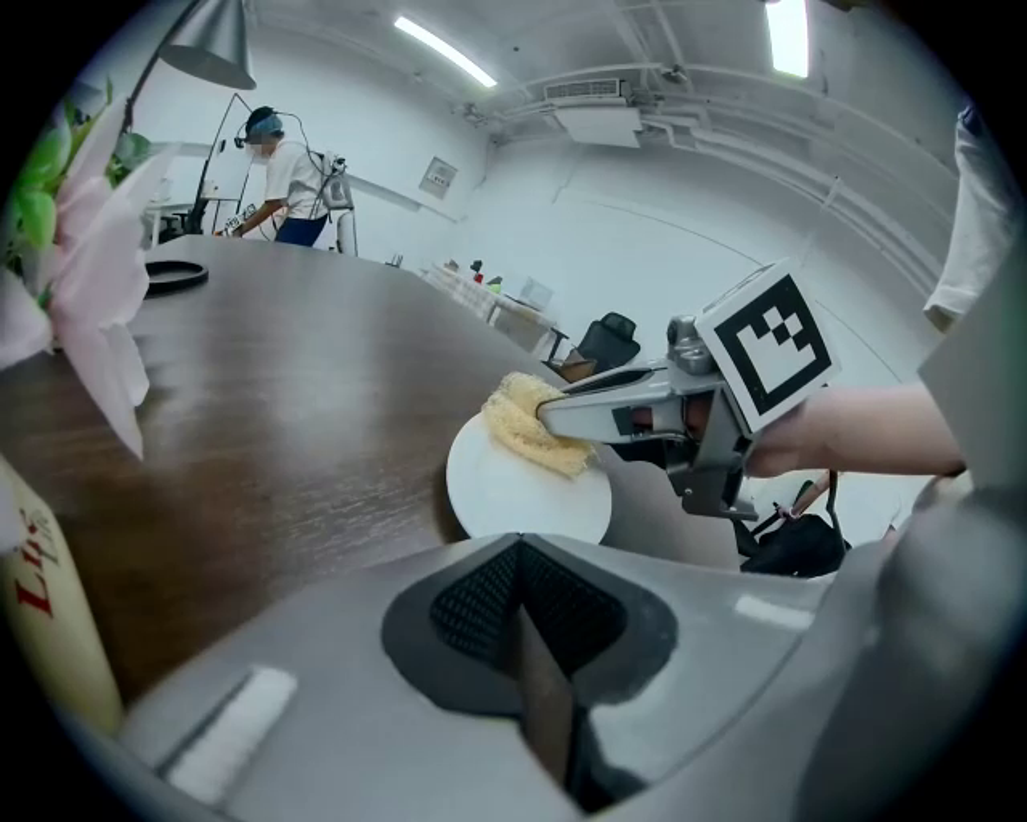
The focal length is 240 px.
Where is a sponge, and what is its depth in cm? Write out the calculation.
Pixel: (523, 421)
Edges: (492, 393), (592, 457)
Span in the image = √((592 − 492)² + (457 − 393)²) = 119 px
True span ≈ 9.5 cm
Depth = focal length × true span ÷ span in the image = 240 × 9.5 ÷ 119 = 19.2 cm
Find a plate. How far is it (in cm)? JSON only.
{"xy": [523, 500], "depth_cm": 15.5}
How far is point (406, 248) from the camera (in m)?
3.199
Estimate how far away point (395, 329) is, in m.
0.302
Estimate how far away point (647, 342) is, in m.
1.872
